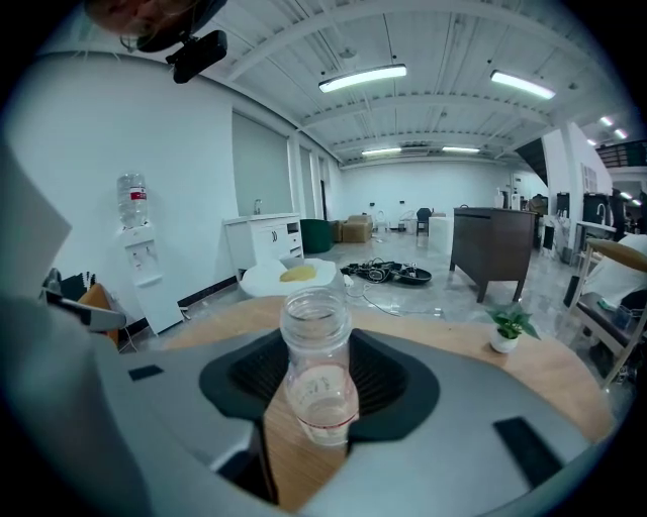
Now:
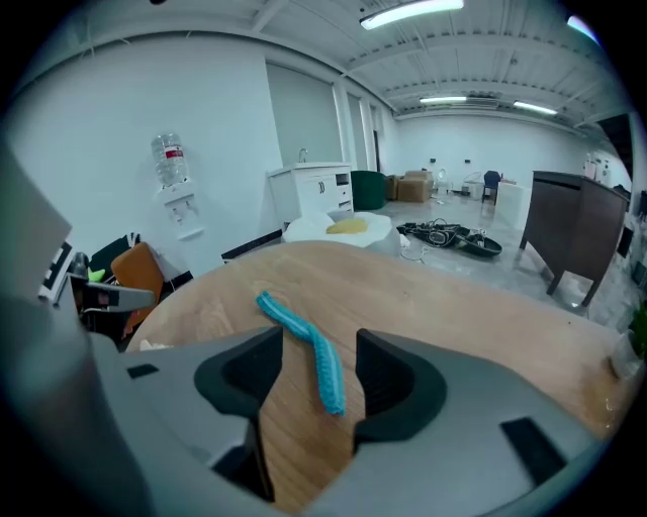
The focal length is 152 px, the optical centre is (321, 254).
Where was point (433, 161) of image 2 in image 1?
[372, 204]
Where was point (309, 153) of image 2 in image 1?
[263, 202]
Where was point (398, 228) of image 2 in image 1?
[343, 270]
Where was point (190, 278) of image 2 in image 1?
[145, 325]
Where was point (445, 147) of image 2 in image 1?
[382, 192]
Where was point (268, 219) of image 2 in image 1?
[223, 267]
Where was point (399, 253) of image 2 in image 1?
[345, 293]
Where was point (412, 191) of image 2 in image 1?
[355, 233]
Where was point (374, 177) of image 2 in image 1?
[321, 224]
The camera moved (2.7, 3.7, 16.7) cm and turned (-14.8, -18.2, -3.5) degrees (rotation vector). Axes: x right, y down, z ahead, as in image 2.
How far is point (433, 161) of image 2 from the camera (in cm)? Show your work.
Match in image 1: (372, 204)
Lens distortion: too large to triangulate
Depth ≈ 354.3 cm
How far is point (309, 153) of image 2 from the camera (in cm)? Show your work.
Match in image 1: (263, 202)
Lens distortion: too large to triangulate
Depth ≈ 202.9 cm
